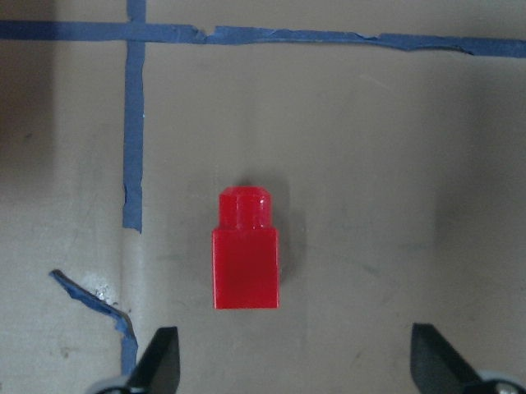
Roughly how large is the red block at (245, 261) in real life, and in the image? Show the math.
True size ≈ 5.8 cm
Edges: (245, 186), (245, 308)
Apparent size = 308 - 186 = 122 px
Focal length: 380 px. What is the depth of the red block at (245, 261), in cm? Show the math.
Distance = focal length · true size / apparent size = 380 · 5.8 / 122 = 18.1 cm
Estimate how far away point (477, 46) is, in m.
0.213
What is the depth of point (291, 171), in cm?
21.0
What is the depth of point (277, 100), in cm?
20.8
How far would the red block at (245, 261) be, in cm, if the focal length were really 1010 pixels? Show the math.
Distance = focal length · true size / apparent size = 1010 · 5.8 / 122 = 48.0 cm
